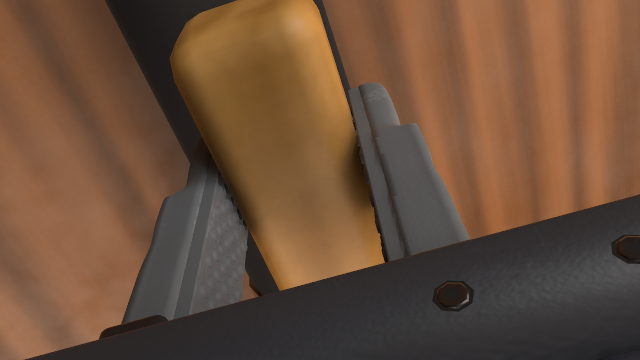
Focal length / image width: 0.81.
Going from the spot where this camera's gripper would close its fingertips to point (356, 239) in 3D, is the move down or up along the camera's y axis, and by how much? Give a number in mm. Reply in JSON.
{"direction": "down", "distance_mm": 28}

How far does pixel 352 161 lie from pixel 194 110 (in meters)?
0.039

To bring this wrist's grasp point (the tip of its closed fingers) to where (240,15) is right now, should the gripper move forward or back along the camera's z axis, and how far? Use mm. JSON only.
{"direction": "back", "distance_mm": 45}

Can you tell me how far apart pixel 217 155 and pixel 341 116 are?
3.0 cm

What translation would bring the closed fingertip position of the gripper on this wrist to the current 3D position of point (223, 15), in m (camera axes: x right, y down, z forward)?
(-0.015, -0.023, -0.041)

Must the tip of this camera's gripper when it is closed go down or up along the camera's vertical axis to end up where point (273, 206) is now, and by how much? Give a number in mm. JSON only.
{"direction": "down", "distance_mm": 19}

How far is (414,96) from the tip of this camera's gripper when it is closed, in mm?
135

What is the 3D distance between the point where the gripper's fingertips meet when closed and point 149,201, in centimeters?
12.1

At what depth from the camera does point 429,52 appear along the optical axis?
268 mm

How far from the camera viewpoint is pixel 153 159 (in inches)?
9.49

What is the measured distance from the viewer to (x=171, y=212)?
121 millimetres

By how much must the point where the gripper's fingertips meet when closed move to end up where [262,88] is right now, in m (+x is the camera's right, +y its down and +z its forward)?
(-0.006, -0.007, -0.044)

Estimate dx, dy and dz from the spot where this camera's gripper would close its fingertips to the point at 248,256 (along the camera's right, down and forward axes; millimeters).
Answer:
(-23, 44, 61)

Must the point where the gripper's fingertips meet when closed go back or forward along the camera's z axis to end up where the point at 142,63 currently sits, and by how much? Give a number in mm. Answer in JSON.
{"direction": "forward", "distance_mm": 25}

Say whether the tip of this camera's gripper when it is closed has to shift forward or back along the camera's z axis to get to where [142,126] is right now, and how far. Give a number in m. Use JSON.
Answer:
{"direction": "forward", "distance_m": 0.078}

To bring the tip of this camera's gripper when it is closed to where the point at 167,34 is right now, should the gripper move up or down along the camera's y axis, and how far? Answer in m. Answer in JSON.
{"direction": "up", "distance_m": 0.033}

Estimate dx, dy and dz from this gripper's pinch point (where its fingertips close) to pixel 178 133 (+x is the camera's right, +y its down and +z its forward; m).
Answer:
(-0.046, -0.004, 0.039)

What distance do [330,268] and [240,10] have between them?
0.070m

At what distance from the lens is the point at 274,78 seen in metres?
0.110

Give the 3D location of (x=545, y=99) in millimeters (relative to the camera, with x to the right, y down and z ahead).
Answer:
(132, -47, 305)
